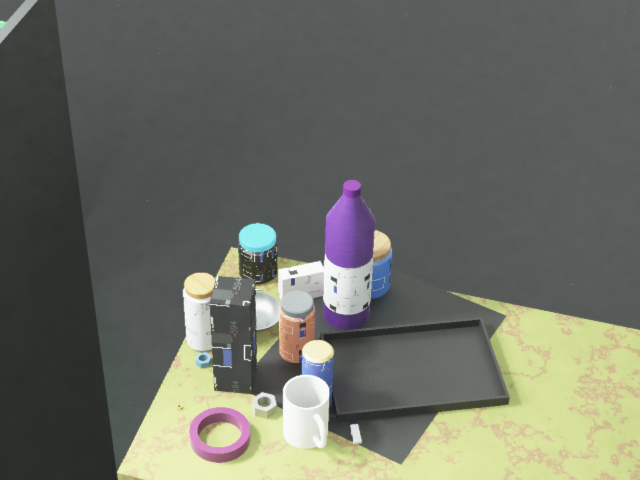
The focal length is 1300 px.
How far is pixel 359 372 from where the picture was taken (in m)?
2.34

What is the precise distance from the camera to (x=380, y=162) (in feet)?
13.81

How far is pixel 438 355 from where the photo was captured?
2.38 metres

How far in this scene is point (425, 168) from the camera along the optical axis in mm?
4189

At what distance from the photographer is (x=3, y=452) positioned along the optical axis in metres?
2.51

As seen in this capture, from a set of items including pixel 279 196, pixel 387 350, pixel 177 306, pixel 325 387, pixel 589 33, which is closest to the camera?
pixel 325 387

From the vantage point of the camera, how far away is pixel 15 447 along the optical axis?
2.56 meters

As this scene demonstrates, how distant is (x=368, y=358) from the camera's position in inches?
93.22

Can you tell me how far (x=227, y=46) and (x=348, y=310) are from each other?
249.3cm

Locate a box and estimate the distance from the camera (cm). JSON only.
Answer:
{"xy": [234, 334], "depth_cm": 220.5}

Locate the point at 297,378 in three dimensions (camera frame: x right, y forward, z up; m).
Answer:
(-0.038, 2.198, -0.235)

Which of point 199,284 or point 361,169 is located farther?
point 361,169

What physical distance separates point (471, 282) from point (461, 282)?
0.03m

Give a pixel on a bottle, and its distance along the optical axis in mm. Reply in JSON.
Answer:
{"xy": [348, 260], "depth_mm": 2312}

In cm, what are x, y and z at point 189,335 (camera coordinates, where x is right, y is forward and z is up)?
(-23.7, 236.0, -17.4)

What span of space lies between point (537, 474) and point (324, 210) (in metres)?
1.94

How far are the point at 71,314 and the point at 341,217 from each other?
74.1 cm

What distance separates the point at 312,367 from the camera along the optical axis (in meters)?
2.19

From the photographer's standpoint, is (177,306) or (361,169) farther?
(361,169)
